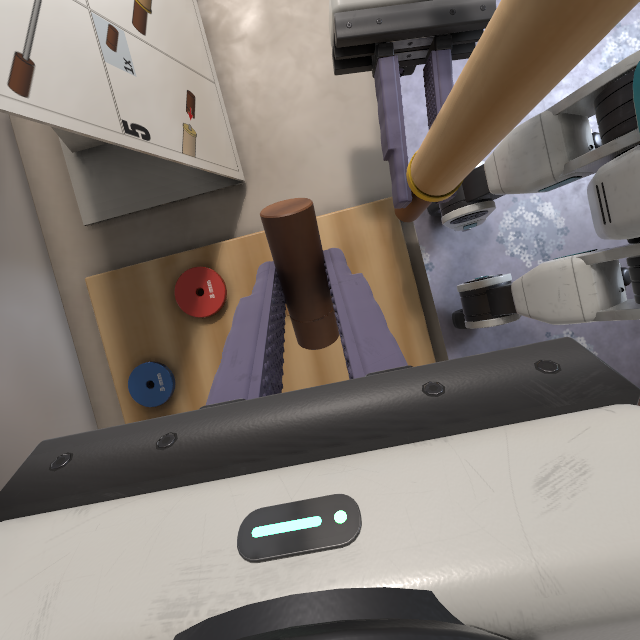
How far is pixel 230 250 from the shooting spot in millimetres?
382

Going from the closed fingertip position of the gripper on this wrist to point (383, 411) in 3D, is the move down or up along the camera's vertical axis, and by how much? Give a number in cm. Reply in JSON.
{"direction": "down", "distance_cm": 4.6}

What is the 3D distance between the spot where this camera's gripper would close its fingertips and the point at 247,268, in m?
0.193

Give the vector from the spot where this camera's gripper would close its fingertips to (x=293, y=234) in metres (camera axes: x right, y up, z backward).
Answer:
(-0.003, 0.014, 0.037)

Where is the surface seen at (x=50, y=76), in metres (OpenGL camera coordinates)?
(-0.182, 0.165, -0.231)

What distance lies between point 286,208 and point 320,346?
0.273 feet

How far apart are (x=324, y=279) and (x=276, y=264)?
0.091 feet

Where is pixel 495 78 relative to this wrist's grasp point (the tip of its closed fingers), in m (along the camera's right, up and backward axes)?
(0.085, 0.075, 0.060)

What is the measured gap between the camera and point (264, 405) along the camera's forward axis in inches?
3.08

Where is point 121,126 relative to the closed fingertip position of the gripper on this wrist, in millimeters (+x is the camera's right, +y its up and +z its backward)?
(-146, 124, -63)

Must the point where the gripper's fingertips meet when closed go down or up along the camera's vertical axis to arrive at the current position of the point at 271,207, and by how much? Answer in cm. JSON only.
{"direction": "up", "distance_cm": 3.1}

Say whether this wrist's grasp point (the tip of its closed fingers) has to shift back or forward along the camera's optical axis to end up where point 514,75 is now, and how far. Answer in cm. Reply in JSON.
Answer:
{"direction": "back", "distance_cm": 6.7}

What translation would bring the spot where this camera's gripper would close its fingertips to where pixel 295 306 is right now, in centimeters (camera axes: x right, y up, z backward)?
(-0.4, -2.0, 1.1)

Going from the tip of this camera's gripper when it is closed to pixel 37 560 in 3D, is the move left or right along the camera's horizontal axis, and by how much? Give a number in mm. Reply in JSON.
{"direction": "left", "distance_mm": 36}

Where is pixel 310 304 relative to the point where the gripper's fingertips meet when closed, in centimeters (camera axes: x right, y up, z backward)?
(0.5, -1.9, 1.4)

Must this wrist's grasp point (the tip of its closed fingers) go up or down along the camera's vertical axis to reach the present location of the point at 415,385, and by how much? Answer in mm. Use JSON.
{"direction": "down", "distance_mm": 42}

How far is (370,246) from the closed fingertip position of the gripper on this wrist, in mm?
196

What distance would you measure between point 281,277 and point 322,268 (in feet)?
0.075

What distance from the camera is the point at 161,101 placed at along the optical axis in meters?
0.309

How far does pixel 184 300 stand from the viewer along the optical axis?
37.6cm
